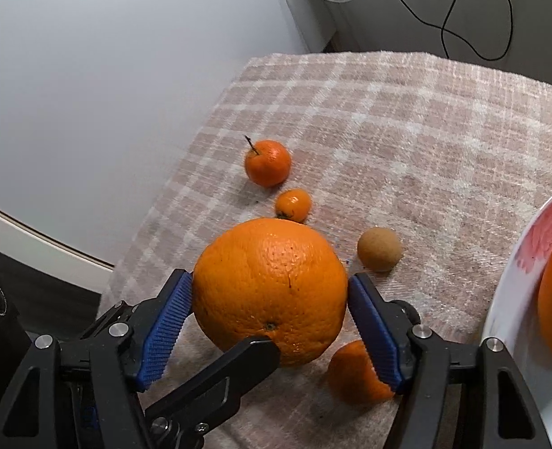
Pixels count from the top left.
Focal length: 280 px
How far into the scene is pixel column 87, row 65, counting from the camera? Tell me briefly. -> Pixel column 87, row 65 has a depth from the camera of 20.9cm.
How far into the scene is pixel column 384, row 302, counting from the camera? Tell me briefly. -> Pixel column 384, row 302 has a depth from the camera of 9.3cm.
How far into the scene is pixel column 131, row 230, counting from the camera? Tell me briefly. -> Pixel column 131, row 230 has a depth from the camera of 32.5cm.
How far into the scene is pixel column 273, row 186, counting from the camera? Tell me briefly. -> Pixel column 273, row 186 has a depth from the camera of 22.5cm.
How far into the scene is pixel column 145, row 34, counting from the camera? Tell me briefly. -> Pixel column 145, row 34 has a depth from the camera of 24.1cm.
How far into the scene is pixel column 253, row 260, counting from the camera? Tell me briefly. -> Pixel column 253, row 260 has a depth from the camera of 10.8cm.
